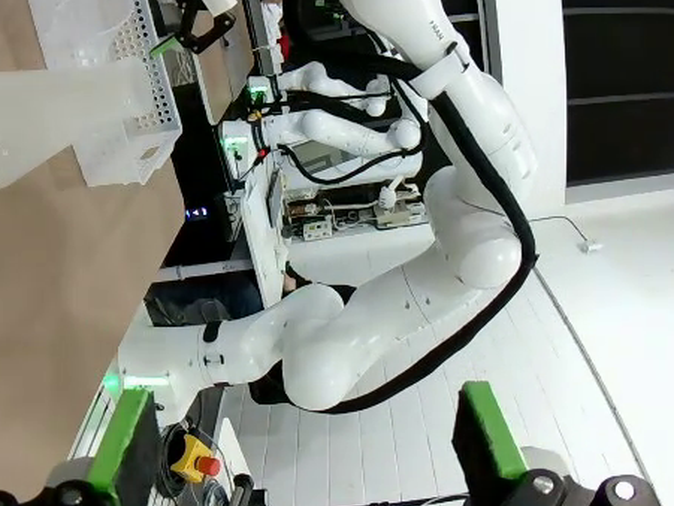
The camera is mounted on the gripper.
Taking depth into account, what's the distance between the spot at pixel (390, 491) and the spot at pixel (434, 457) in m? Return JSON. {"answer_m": 0.31}
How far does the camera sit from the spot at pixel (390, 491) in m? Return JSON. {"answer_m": 2.63}
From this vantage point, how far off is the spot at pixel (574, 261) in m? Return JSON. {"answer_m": 3.94}
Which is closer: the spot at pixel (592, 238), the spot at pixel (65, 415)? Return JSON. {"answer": "spot at pixel (65, 415)"}
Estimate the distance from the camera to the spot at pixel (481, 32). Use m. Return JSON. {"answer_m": 4.02}
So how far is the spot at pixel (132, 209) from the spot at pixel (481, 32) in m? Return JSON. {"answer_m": 3.99}
